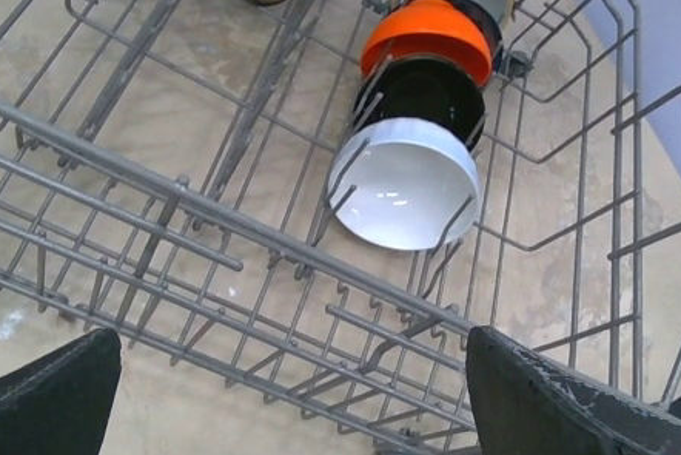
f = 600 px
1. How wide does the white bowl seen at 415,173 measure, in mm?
around 121 millimeters
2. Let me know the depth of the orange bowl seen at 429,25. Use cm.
around 48.6 centimeters
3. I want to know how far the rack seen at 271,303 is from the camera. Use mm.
around 476 millimeters
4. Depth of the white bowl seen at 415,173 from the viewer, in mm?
around 486 millimeters
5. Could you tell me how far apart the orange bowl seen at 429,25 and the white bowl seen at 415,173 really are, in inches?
around 4.8 inches
